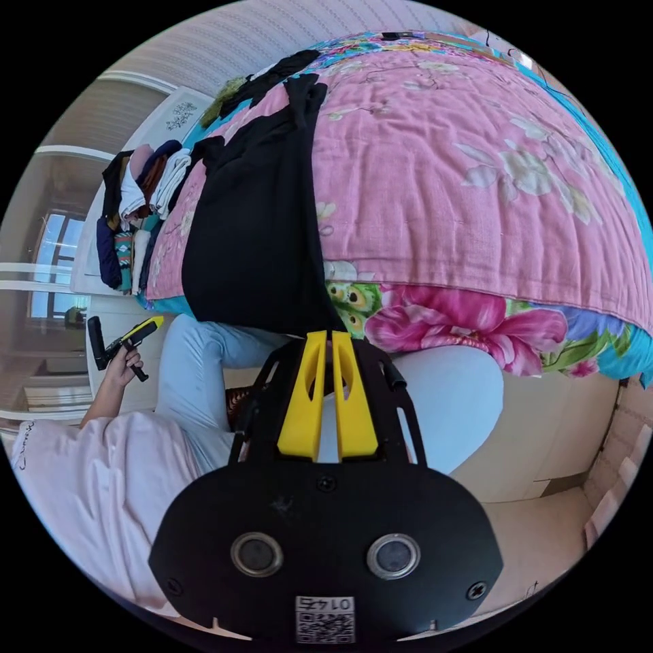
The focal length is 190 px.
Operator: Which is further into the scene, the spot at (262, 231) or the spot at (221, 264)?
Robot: Of the spot at (262, 231) and the spot at (221, 264), the one sitting further away is the spot at (221, 264).
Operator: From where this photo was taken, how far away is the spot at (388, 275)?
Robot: The range from the camera to the spot at (388, 275) is 23.8cm.
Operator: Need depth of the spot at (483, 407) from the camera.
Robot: The spot at (483, 407) lies at roughly 18.0cm from the camera.
